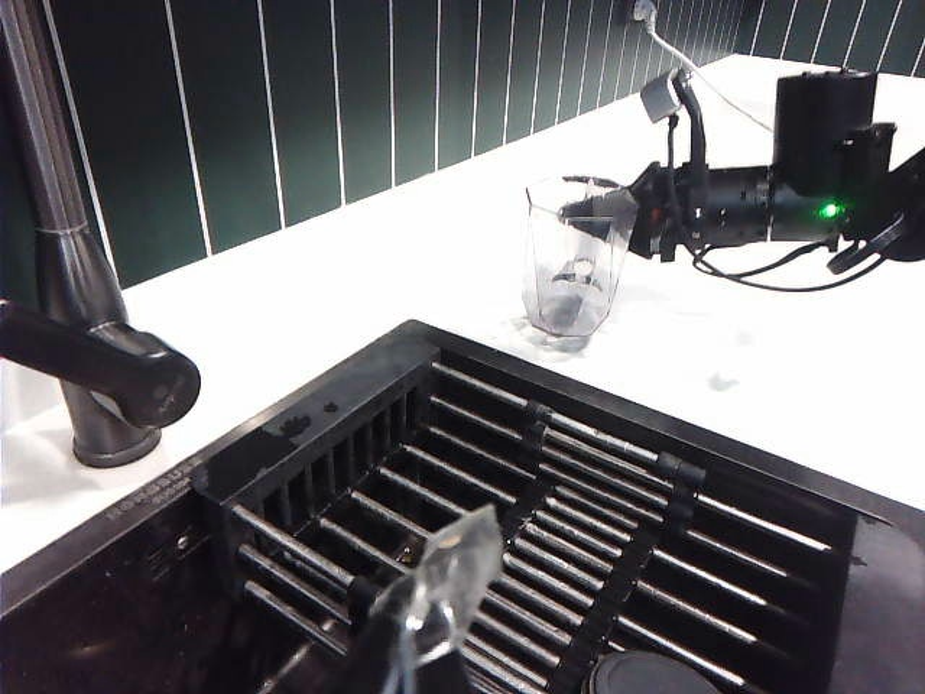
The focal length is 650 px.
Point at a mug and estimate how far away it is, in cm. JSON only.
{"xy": [575, 258], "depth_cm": 46.5}
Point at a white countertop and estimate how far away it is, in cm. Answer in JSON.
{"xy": [434, 232], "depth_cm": 74.5}
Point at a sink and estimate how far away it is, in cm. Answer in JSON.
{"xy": [289, 435], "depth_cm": 41.4}
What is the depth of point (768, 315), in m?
0.611
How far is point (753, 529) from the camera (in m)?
0.416
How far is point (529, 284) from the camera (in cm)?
50.2
